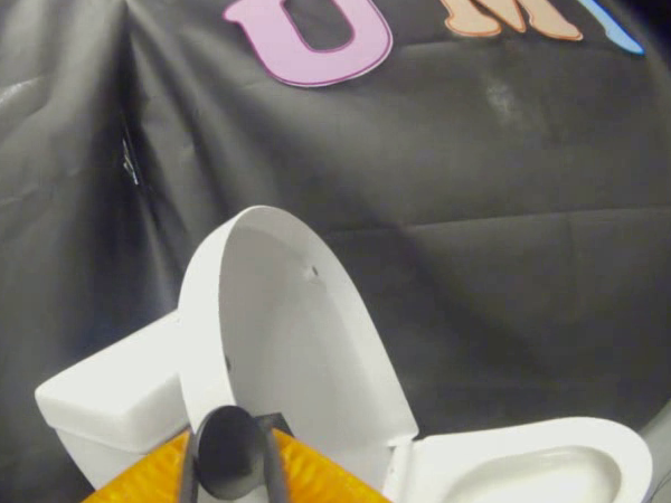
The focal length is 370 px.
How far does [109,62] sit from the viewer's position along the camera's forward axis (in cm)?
56.0

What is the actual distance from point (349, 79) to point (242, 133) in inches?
10.20

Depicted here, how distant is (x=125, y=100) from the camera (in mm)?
628

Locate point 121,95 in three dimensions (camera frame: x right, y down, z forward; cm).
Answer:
(-41.0, -39.9, 61.3)

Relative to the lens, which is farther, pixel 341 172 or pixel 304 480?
pixel 341 172

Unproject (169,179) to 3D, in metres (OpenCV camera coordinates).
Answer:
(-0.306, -0.167, 0.638)

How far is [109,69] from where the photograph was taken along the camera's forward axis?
560 mm

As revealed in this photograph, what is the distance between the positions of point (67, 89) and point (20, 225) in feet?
1.075

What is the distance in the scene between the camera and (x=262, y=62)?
681 millimetres

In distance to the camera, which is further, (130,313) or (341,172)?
(341,172)

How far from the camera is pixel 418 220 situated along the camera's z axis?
67.9cm

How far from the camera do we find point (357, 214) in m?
0.709

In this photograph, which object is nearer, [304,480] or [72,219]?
[304,480]

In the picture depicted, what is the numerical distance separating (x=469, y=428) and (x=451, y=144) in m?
0.680

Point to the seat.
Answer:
[527, 480]

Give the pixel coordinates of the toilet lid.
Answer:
(287, 329)

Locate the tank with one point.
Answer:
(113,396)

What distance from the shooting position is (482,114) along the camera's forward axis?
0.603m

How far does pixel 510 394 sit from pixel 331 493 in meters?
0.750

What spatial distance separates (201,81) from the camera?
700 millimetres
